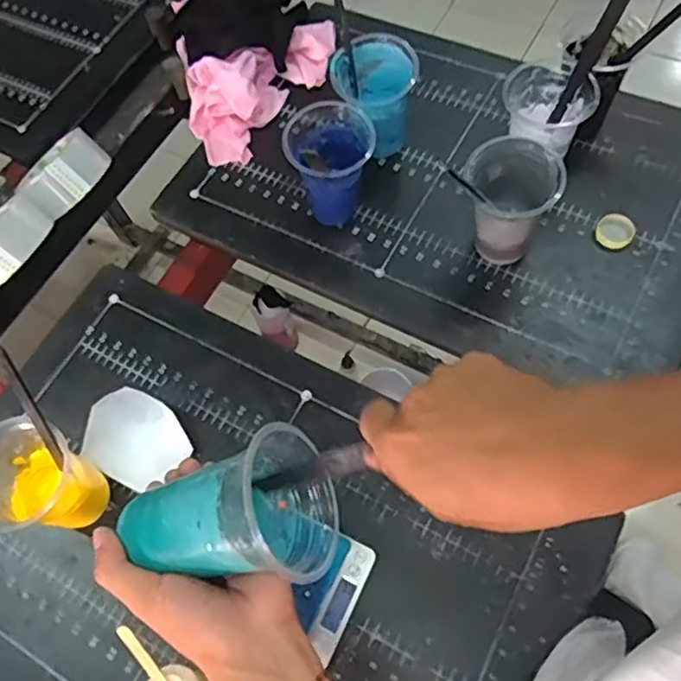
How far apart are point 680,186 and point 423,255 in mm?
286

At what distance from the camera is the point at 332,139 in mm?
676

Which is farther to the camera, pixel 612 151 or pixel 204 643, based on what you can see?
pixel 612 151

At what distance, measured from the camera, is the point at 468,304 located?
25.96 inches

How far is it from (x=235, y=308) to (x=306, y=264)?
3.323 ft

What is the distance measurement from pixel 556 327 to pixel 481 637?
0.297 m

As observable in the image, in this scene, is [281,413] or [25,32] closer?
[281,413]

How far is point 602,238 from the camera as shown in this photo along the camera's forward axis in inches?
26.21

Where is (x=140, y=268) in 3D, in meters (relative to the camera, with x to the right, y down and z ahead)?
(-0.539, -0.194, 1.725)

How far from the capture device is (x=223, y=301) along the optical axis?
5.488 ft

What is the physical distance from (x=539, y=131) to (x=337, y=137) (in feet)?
0.668

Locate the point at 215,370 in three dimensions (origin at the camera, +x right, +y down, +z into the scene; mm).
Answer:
(-127, 30, 654)

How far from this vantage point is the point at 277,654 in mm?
355

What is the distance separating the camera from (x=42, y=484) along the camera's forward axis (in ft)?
1.895

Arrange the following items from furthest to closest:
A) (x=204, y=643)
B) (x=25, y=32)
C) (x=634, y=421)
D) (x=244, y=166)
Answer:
(x=25, y=32)
(x=244, y=166)
(x=204, y=643)
(x=634, y=421)

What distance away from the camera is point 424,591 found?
542mm

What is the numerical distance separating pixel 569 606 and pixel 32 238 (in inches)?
24.39

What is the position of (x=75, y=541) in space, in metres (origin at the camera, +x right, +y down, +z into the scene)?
(-0.244, 0.185, 0.591)

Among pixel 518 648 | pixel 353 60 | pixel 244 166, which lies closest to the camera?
pixel 518 648

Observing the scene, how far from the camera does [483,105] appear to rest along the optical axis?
77.0cm

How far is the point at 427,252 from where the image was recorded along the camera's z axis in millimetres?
689

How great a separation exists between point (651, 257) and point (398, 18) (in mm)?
1650

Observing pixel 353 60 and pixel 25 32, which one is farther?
pixel 25 32
